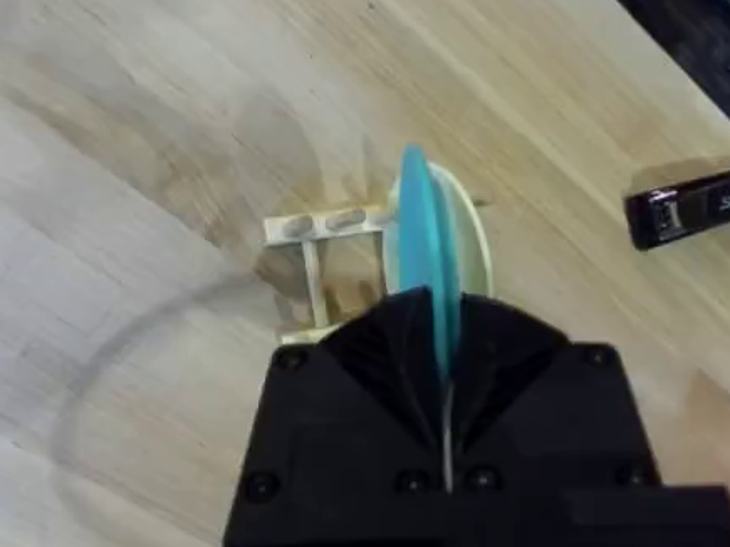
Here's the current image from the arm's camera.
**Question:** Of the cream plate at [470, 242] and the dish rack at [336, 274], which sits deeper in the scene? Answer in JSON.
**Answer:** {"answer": "dish rack"}

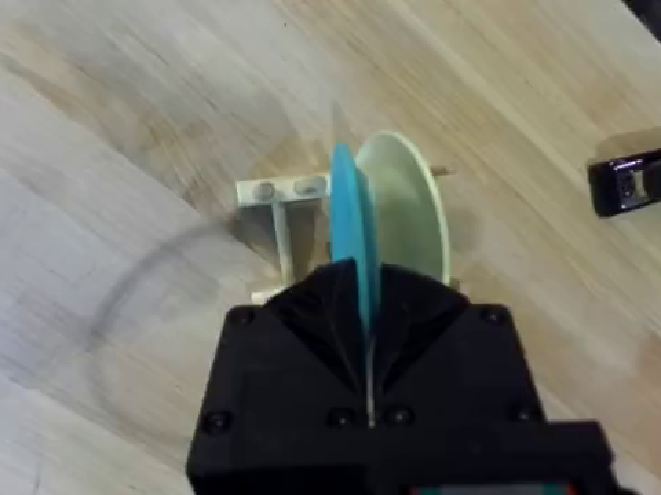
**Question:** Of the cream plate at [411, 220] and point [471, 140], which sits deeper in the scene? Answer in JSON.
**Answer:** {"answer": "point [471, 140]"}

